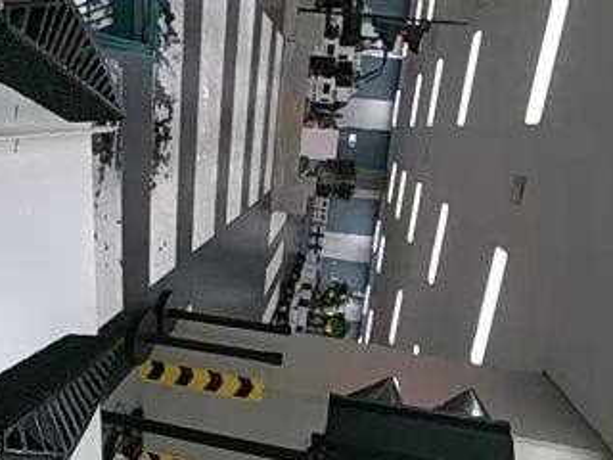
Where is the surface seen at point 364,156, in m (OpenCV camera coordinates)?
(1.694, -2.179, 12.437)

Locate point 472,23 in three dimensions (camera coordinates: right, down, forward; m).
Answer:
(2.389, -2.993, 6.186)

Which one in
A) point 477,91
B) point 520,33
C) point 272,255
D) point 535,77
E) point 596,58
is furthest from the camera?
point 272,255

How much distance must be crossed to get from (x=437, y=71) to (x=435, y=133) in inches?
54.71

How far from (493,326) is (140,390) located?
3.172 metres

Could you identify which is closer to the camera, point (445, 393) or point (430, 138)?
point (445, 393)

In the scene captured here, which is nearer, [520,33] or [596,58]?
[596,58]

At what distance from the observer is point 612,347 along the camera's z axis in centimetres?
243.8

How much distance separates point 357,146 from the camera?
40.650 ft

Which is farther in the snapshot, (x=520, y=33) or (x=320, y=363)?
(x=520, y=33)

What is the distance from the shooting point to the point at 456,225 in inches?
224.82

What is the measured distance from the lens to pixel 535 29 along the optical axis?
4.038 m

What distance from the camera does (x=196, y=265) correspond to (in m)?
3.404

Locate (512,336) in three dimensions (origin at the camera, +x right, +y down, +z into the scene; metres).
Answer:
(1.729, 0.900, 3.649)

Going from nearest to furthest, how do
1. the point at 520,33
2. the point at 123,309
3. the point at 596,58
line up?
the point at 123,309 < the point at 596,58 < the point at 520,33

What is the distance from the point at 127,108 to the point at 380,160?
10950 millimetres

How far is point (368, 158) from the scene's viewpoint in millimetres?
12434

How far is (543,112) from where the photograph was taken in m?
3.653

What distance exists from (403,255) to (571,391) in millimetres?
6394

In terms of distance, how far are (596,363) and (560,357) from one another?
36.8cm

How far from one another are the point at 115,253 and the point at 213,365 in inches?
40.87

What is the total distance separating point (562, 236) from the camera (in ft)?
10.174

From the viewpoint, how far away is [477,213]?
16.177ft
